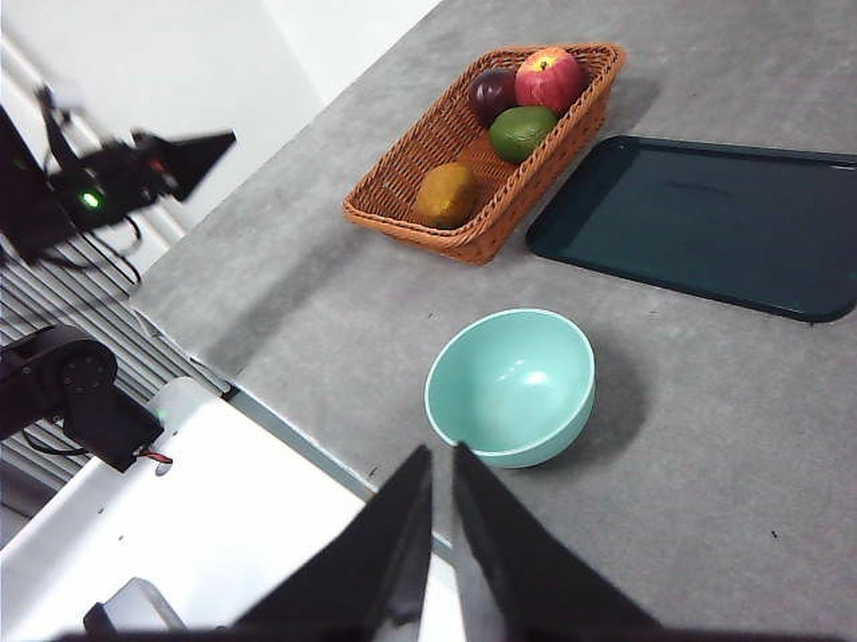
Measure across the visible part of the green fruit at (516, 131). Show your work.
True size ≈ 6.2 cm
Endpoints: (496, 154), (539, 106)
Size in the image = √((539 − 496)² + (154 − 106)²) = 64 px
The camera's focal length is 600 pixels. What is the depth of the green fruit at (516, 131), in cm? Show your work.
Distance = focal length × true size / size in the image = 600 × 6.2 / 64 = 58.1 cm
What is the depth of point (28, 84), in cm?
122.7
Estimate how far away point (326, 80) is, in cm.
160.6
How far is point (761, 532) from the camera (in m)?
0.339
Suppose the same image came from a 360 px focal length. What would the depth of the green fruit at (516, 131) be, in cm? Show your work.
Distance = focal length × true size / size in the image = 360 × 6.2 / 64 = 34.9 cm
